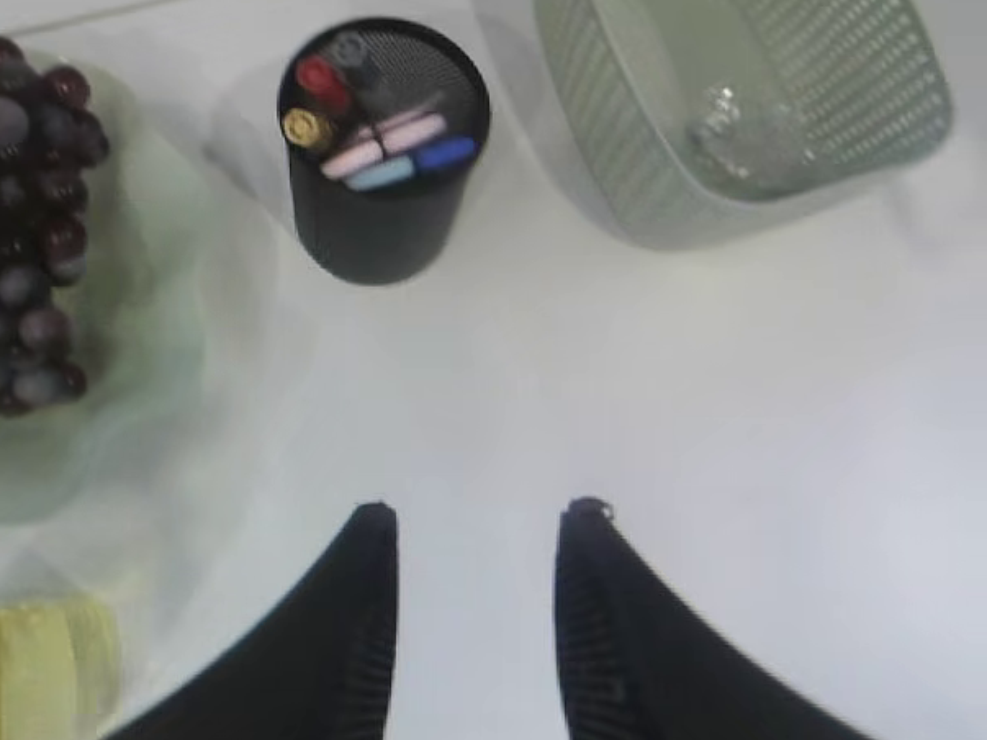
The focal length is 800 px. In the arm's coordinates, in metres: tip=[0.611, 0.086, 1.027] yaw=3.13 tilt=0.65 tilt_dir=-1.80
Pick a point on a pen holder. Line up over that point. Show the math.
Pen holder: pixel (377, 234)
Where the gripper would land: (376, 559)
Error right in the image ≈ -0.009 m
Error up in the image ≈ 0.131 m
Image right, in the arm's axes = (cos(yaw), sin(yaw)) = (cos(3.13), sin(3.13)) = (-1.000, 0.012)
Image up, in the arm's axes = (-sin(yaw), cos(yaw)) = (-0.012, -1.000)
Move = error right × image right + error up × image up = -0.009 × (-1.000, 0.012) + 0.131 × (-0.012, -1.000) = (0.007, -0.131) m
Goal = tip + move = (0.611, 0.086) + (0.007, -0.131) = (0.618, -0.045) m
Length of the move = √(0.007² + (-0.131)²) = 0.131 m
Lined up before moving (within 0.02 m)? 0.131 ≥ 0.02, so no
